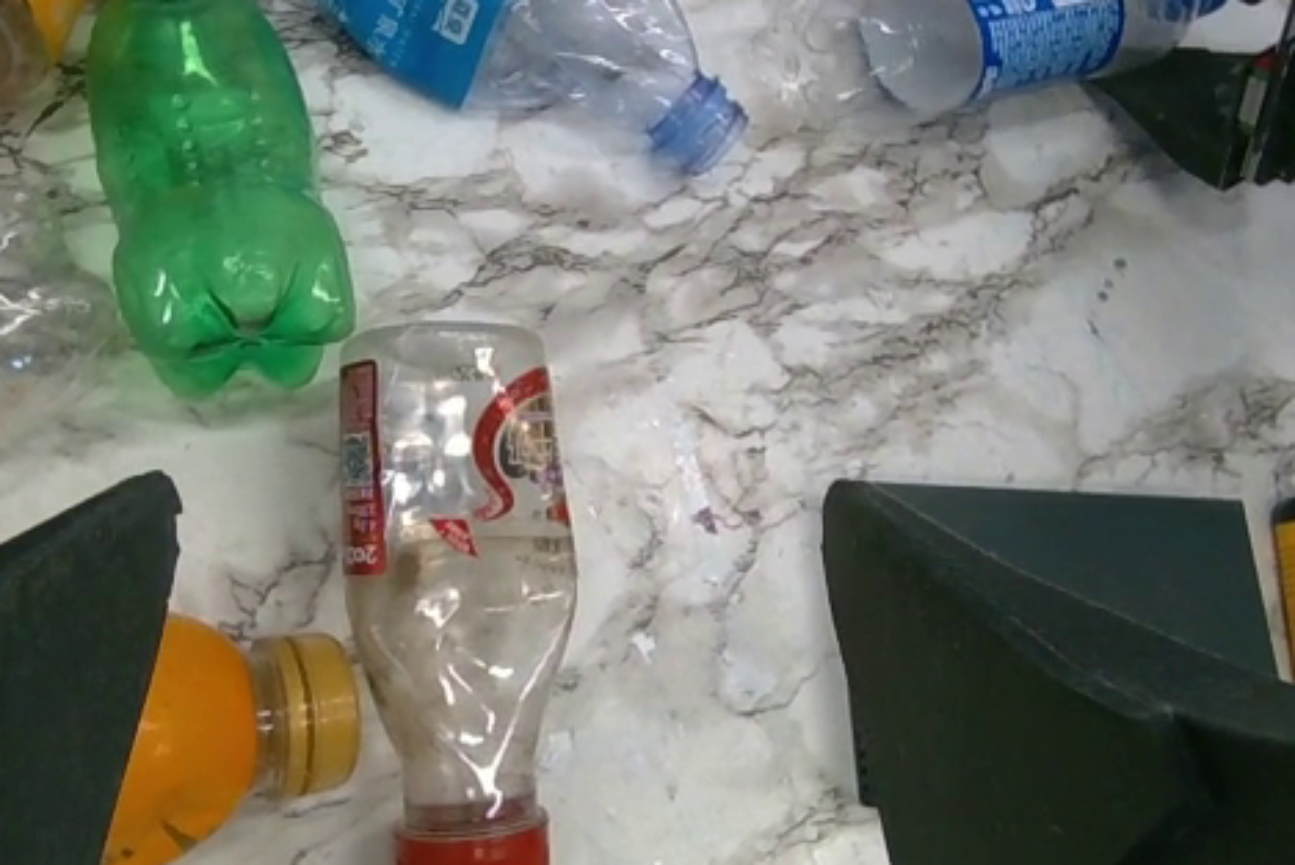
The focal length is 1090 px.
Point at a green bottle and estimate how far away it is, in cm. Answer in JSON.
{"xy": [227, 255], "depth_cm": 26.3}
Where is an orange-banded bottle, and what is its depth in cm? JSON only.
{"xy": [258, 719], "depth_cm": 25.6}
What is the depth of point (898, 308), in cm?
40.3
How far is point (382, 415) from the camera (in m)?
0.28
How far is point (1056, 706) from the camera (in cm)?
8.3
